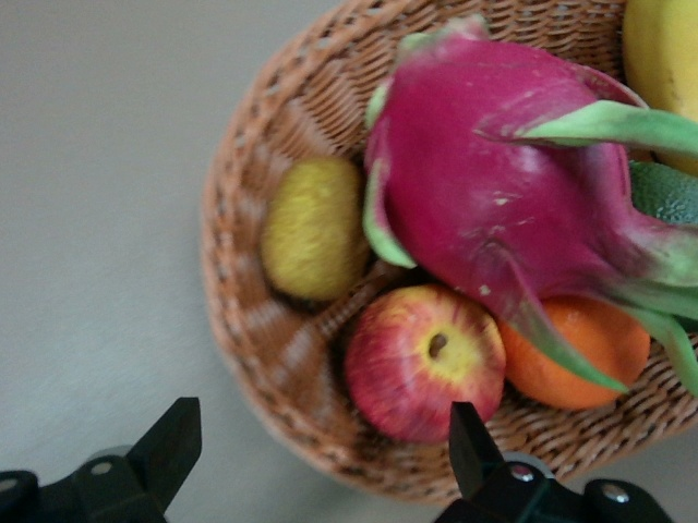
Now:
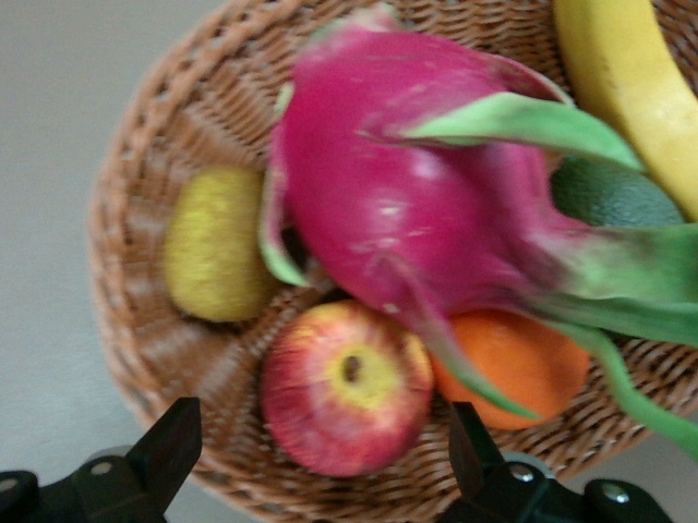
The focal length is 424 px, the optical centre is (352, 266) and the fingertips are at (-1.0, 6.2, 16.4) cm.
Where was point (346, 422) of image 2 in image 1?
[435, 393]
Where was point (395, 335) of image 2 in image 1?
[476, 316]
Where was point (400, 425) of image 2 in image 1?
[482, 398]
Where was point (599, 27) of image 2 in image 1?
[668, 43]
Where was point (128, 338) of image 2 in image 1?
[234, 308]
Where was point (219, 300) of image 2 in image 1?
[318, 278]
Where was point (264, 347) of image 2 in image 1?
[335, 326]
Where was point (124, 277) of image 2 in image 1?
[234, 253]
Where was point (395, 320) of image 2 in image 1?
[478, 303]
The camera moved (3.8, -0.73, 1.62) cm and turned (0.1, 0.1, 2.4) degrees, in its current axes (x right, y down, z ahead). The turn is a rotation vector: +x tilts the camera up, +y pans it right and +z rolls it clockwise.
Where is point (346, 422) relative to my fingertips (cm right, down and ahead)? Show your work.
In image 1: (435, 393)
Lens distortion: small
With the camera's turn undone = (435, 393) rotated by (-0.1, -0.1, -2.4) degrees = (440, 390)
Shift in x = 440 − 346 = 94 px
Pixels from centre = 440 − 352 = 88 px
Depth = (focal length × move right − pixels from centre × move ahead) / shift = (424 × 3.8 − 88 × 1.62) / 94 = (1611.2 − 142.56) / 94 = 1468.64 / 94 = 15.6 cm
Right of the camera = (x − centre x) × depth / focal length = (346 − 352) × 15.6 / 424 = -0.2 cm
Down from the camera = (y − centre y) × depth / focal length = (422 − 266) × 15.6 / 424 = 5.7 cm
From the fingertips = (right, down, depth) − fingertips = (-0.2, 5.7, 15.6) − (-1.0, 6.2, 16.4) = (0.8, -0.5, -0.8) cm
Between the fingers? yes
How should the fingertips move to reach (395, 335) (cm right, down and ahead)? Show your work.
In image 1: (476, 316)
Lens distortion: small
With the camera's turn undone = (476, 316) rotated by (-0.1, -0.1, -2.4) degrees = (477, 312)
Shift in x = 477 − 395 = 82 px
Pixels from centre = 477 − 352 = 125 px
Depth = (focal length × move right − pixels from centre × move ahead) / shift = (424 × 3.8 − 125 × 1.62) / 82 = (1611.2 − 202.5) / 82 = 1408.7 / 82 = 17.2 cm
Right of the camera = (x − centre x) × depth / focal length = (395 − 352) × 17.2 / 424 = 1.7 cm
Down from the camera = (y − centre y) × depth / focal length = (335 − 266) × 17.2 / 424 = 2.8 cm
From the fingertips = (right, down, depth) − fingertips = (1.7, 2.8, 17.2) − (-1.0, 6.2, 16.4) = (2.7, -3.4, 0.8) cm
Between the fingers? no
